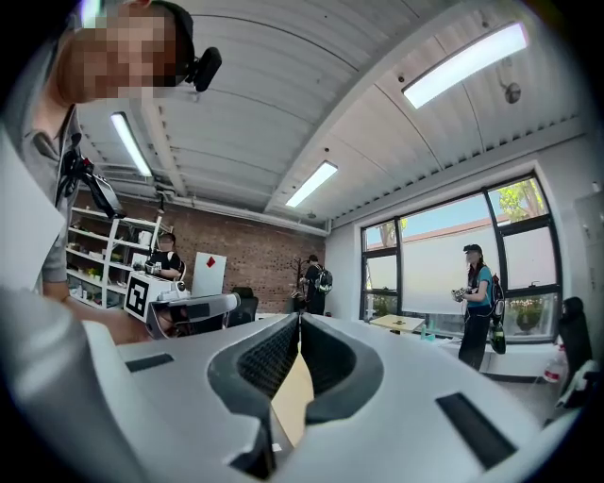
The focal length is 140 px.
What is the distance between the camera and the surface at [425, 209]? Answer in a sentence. The camera's distance to the surface at [425, 209] comes out to 2.06 m.
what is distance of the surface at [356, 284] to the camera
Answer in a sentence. Seen from the camera, the surface at [356, 284] lies at a depth of 2.99 m.
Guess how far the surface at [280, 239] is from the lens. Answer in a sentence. In this image, the depth of the surface at [280, 239] is roughly 3.60 m.
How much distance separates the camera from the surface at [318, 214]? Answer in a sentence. The surface at [318, 214] has a depth from the camera of 3.63 m.
